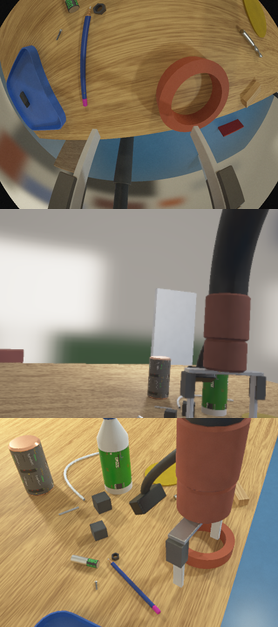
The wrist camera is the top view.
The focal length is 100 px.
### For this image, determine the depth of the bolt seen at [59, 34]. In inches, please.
3.0 inches

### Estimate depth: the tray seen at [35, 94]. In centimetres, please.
12.4 centimetres

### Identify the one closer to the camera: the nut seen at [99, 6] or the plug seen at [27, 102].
the nut

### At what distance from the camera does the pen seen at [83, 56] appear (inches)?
3.7 inches

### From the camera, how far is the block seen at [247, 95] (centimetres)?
11.3 centimetres

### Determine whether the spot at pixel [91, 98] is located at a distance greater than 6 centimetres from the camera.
yes

